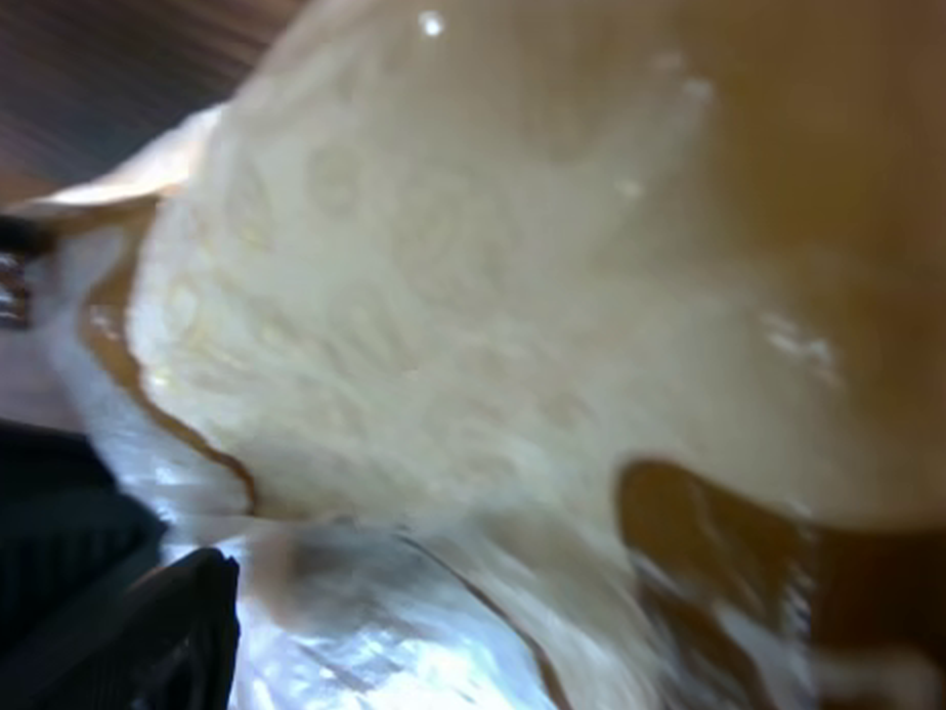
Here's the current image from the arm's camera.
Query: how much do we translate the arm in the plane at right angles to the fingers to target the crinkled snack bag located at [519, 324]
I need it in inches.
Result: 0.1 inches left, 1.3 inches up.
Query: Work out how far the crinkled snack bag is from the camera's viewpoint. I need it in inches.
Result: 3.8 inches.
